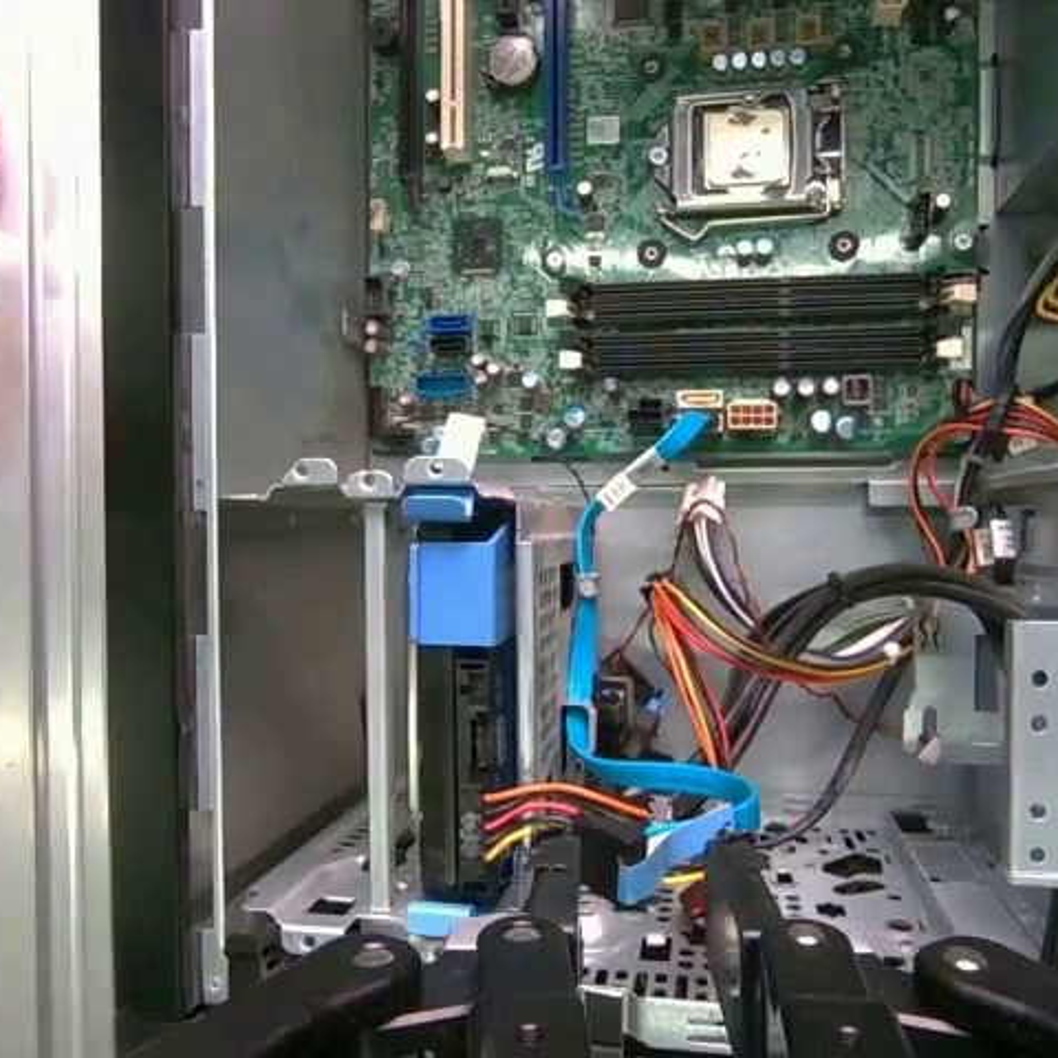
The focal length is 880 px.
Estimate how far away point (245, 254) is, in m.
0.288
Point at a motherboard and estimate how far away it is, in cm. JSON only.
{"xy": [651, 210], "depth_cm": 35.5}
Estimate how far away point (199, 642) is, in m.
0.224
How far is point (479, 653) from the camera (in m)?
0.227
